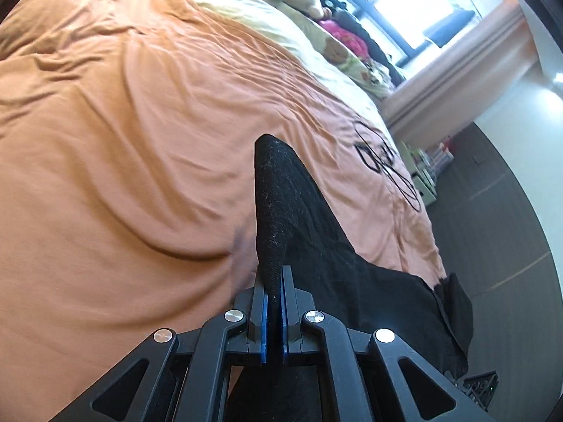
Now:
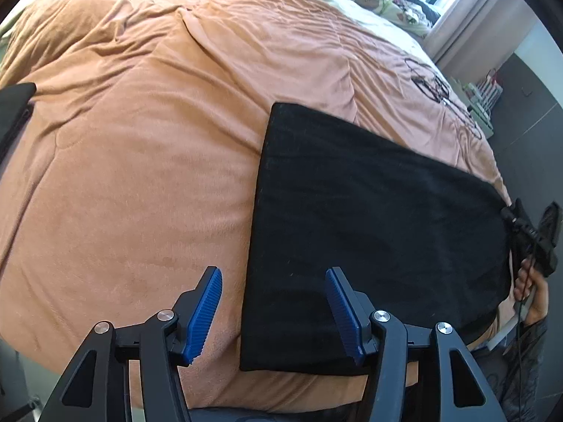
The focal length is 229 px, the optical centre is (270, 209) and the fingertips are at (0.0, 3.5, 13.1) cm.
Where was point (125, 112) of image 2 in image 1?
[26, 152]
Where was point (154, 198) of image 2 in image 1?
[28, 266]
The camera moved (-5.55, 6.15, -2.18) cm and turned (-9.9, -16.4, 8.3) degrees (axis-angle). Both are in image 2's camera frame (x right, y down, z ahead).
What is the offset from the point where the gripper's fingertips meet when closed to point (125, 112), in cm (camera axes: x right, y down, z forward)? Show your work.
Same point in image 1: (26, 152)
Lens distortion: too large to triangulate
Depth by eye ≈ 21.5 cm
Right of the camera ≈ -17.2 cm
Down from the camera ≈ -11.6 cm
From the fingertips = (right, down, depth) - fingertips = (-17.2, -11.6, 21.5) - (0.0, 3.5, 13.1) = (-17.2, -15.1, 8.4) cm
Between the fingers? no
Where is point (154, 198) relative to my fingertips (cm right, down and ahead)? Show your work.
Same point in image 1: (28, 266)
Lens distortion: too large to triangulate
Depth by eye ≈ 18.7 cm
Right of the camera ≈ -10.4 cm
Down from the camera ≈ -1.0 cm
From the fingertips = (right, down, depth) - fingertips = (-10.4, -1.0, 18.7) - (0.0, 3.5, 13.1) = (-10.4, -4.5, 5.6) cm
Between the fingers? no
